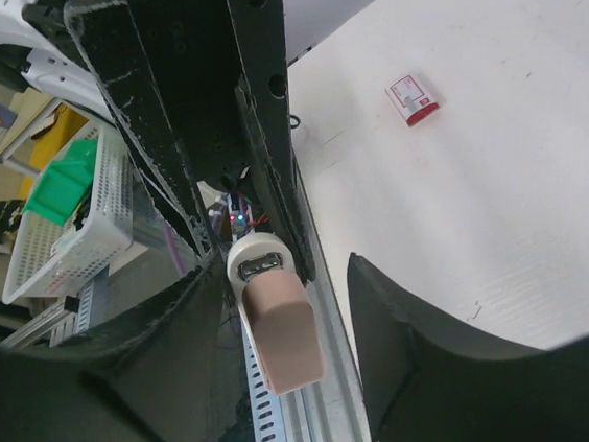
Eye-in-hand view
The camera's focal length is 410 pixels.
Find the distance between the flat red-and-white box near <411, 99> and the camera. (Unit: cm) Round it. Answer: Maybe 46 cm.
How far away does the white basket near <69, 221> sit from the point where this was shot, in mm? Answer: Close to 837 mm.
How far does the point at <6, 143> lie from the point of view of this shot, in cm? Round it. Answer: 192 cm or so.
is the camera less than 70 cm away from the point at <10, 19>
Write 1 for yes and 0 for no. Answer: 1
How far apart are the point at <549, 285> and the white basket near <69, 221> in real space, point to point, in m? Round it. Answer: Around 0.85 m.
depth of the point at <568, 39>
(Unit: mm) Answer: The point at <568, 39> sits about 397 mm away.
